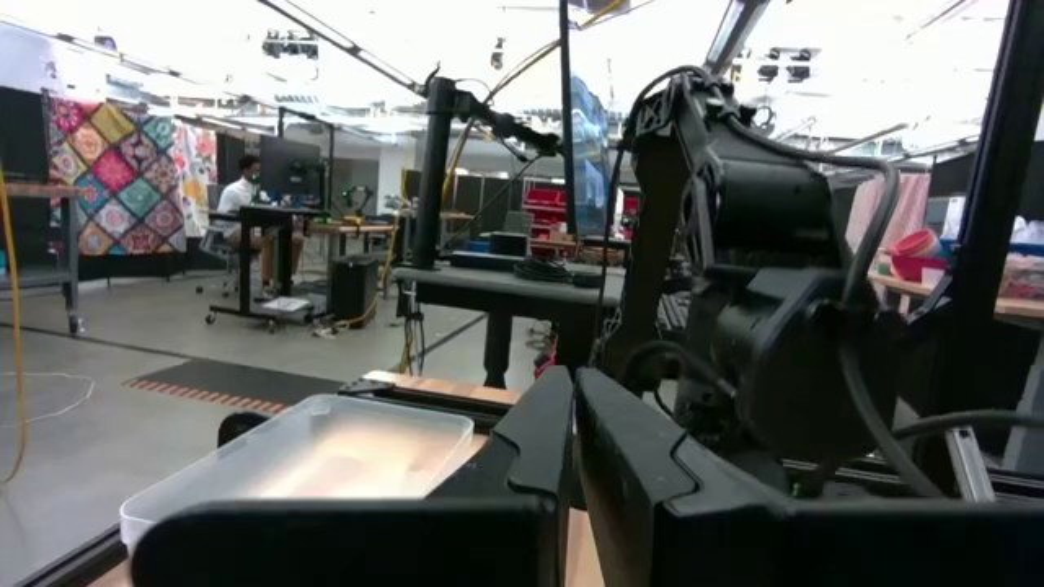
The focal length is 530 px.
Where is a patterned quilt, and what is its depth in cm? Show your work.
Location: (110, 145)
Edges: (108, 105), (123, 253)
Size in the image = sqrt((123 - 108)^2 + (253 - 105)^2) = 149 px
Actual size: about 134.1 cm
Distance from the camera = focal length * actual size / size in the image = 530 * 134.1 / 149 = 477.0 cm
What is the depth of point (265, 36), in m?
5.048
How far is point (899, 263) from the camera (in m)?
2.961
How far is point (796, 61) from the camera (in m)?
4.335
